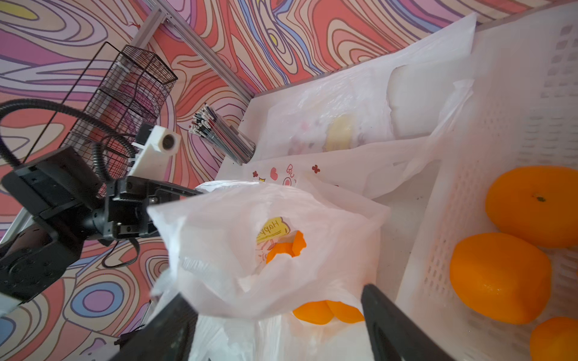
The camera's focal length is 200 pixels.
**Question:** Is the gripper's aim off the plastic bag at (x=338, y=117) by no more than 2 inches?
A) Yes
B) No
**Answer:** B) No

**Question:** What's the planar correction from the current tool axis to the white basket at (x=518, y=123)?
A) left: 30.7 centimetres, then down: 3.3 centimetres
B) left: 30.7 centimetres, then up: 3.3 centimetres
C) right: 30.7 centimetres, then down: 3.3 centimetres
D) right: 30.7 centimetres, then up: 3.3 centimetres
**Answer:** D) right: 30.7 centimetres, then up: 3.3 centimetres

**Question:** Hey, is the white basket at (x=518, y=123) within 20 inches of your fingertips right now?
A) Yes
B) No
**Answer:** A) Yes

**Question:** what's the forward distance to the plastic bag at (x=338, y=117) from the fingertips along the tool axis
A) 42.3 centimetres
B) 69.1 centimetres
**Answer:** A) 42.3 centimetres

